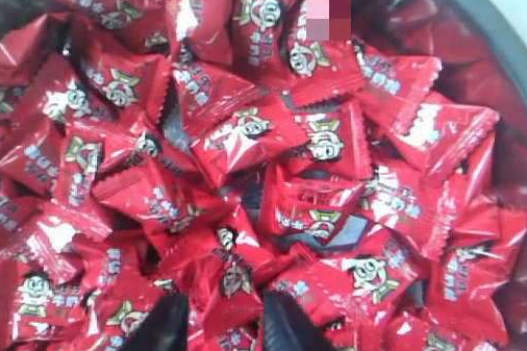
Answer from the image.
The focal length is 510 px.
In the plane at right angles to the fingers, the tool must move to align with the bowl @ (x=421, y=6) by 6.4 cm to the right and 6.9 cm up.
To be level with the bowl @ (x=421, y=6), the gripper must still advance 7.5 cm.
